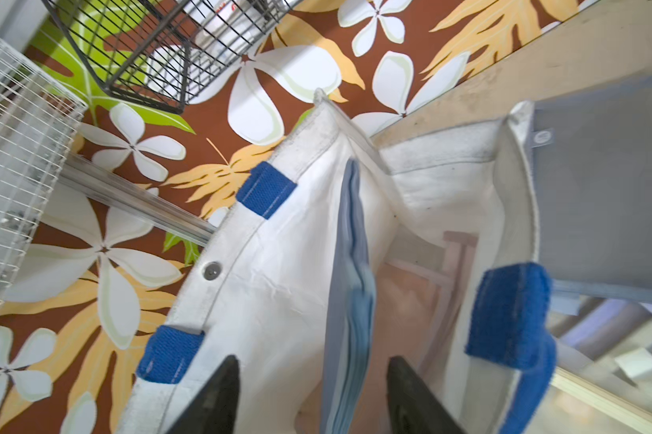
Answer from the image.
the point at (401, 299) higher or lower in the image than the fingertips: higher
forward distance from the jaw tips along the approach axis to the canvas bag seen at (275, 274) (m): 0.149
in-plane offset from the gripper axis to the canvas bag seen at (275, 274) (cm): left 3.7; down 7.3
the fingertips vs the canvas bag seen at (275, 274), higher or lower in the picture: lower
